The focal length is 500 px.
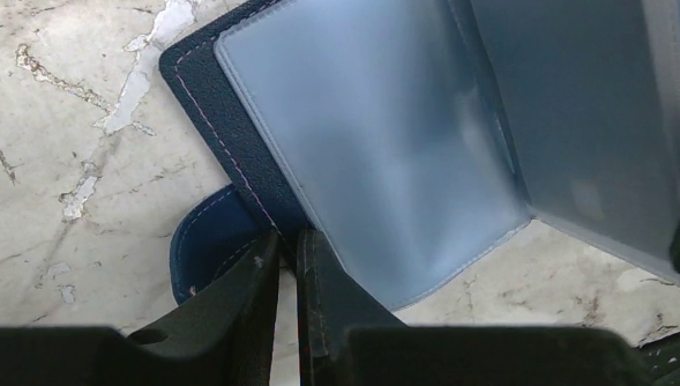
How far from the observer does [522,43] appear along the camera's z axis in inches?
4.92

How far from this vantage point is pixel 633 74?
100mm

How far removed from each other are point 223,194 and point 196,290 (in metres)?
0.03

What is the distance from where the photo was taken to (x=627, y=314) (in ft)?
0.65

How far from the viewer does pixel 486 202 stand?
0.16m

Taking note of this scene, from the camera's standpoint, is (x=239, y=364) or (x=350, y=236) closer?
(x=239, y=364)

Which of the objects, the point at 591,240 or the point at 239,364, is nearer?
the point at 239,364

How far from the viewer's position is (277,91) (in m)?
0.13

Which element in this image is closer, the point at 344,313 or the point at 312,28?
the point at 344,313

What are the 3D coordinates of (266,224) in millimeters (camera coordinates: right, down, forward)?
(-22, 9, 144)

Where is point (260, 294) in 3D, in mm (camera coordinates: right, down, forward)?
(-16, 20, 98)

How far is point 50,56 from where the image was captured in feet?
0.40

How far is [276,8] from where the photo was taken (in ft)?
0.42

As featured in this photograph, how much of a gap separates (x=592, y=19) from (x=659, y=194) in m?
0.04

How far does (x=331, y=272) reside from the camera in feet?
0.35

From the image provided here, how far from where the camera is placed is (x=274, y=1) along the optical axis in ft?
0.42

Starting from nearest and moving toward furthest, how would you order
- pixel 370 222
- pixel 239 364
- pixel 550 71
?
pixel 239 364
pixel 550 71
pixel 370 222

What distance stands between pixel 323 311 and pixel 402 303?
3.17 inches

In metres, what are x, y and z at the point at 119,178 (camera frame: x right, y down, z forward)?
(-0.061, -0.004, 0.135)

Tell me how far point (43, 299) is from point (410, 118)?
11.8 centimetres

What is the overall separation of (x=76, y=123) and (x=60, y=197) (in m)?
0.02

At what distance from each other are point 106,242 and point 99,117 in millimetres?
36

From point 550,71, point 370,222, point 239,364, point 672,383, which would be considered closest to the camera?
point 239,364
